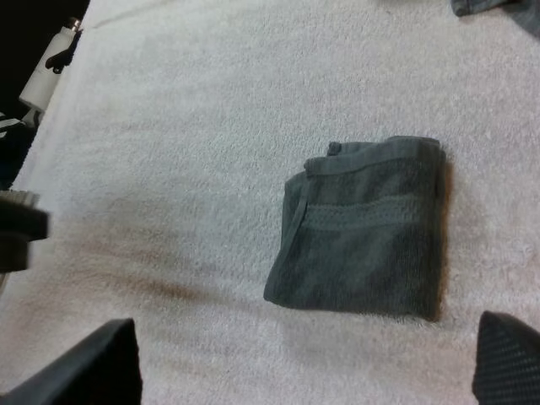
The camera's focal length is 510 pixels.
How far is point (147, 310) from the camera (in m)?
0.545
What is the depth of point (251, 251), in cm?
50.4
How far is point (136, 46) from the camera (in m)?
0.753
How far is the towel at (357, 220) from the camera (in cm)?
45.6
